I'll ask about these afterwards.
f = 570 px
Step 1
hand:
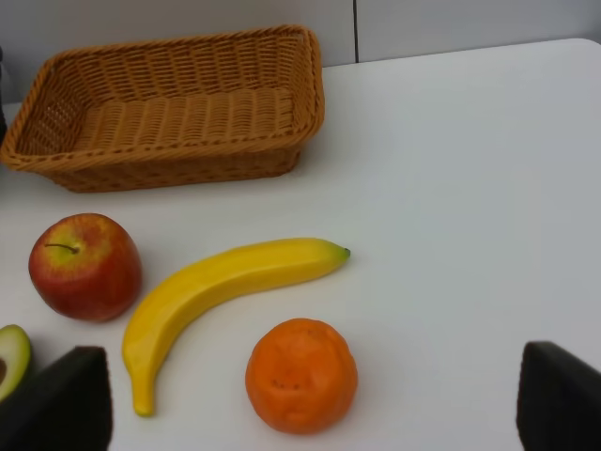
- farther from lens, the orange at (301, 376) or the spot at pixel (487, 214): spot at pixel (487, 214)
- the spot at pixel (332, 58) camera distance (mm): 675
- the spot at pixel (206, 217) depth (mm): 532
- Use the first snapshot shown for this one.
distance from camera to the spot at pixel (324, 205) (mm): 529
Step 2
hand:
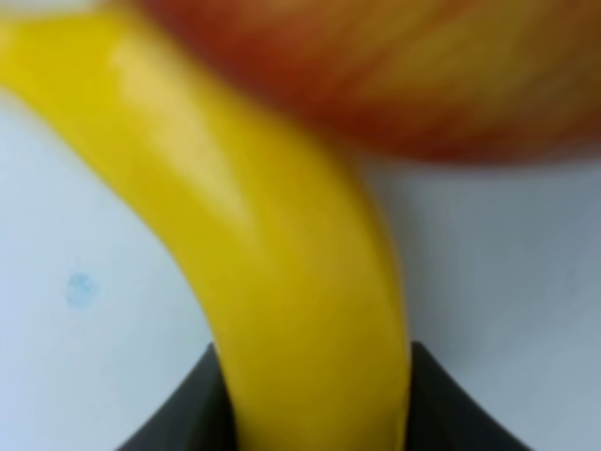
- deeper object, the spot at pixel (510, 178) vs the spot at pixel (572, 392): spot at pixel (572, 392)
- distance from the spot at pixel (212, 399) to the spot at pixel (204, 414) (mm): 4
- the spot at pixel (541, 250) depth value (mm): 133
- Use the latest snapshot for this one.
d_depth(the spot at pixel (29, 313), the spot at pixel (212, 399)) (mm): 42
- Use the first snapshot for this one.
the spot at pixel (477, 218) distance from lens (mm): 501
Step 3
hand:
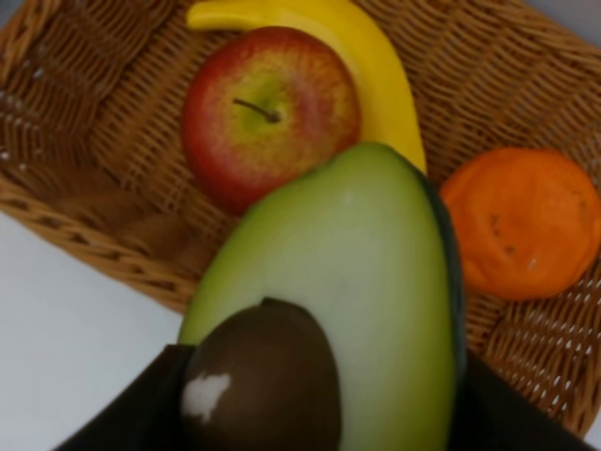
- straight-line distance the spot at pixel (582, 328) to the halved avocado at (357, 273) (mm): 231
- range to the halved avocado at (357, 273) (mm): 87
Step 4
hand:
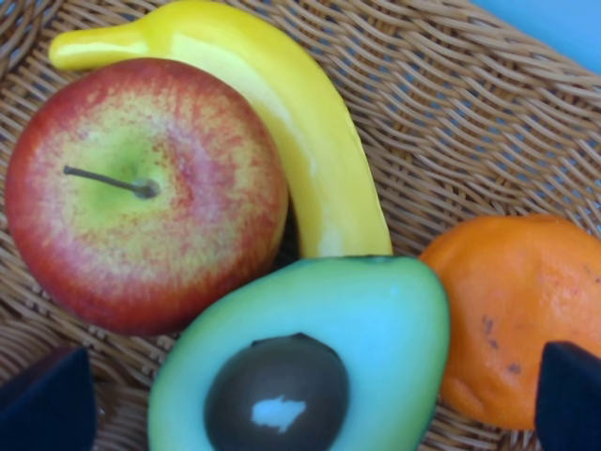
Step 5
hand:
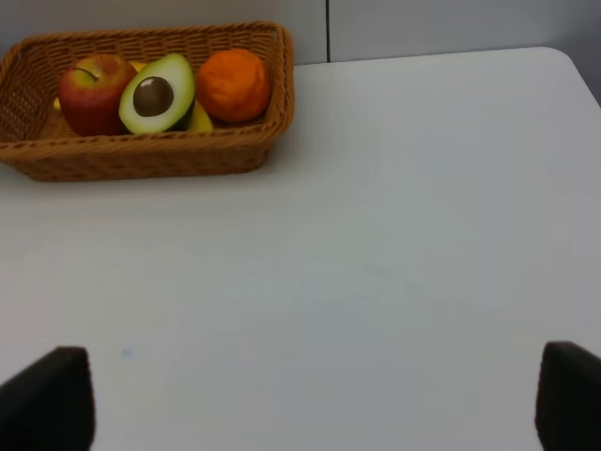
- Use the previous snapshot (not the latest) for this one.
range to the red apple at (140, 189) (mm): 145
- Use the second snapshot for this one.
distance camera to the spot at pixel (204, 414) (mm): 86
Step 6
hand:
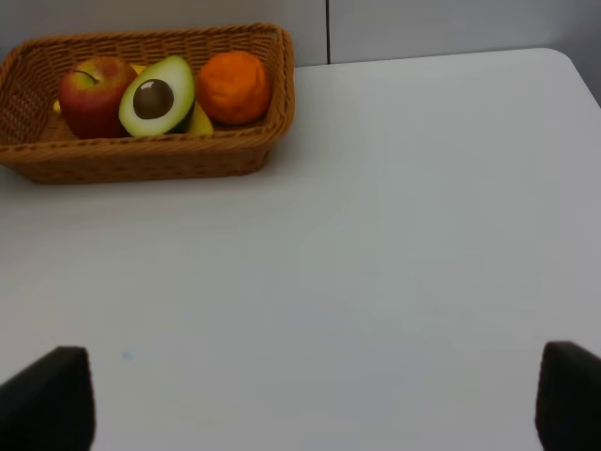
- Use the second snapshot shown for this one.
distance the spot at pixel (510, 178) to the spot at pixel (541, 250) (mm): 20
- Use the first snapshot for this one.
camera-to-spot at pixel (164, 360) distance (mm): 434
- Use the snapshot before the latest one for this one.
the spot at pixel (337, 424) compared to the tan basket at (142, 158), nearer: spot at pixel (337, 424)
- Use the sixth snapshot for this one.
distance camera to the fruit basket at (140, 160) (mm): 521
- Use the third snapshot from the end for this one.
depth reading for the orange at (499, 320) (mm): 167
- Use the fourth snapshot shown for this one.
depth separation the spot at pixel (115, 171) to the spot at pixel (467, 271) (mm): 27
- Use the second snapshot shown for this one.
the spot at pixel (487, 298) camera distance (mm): 137
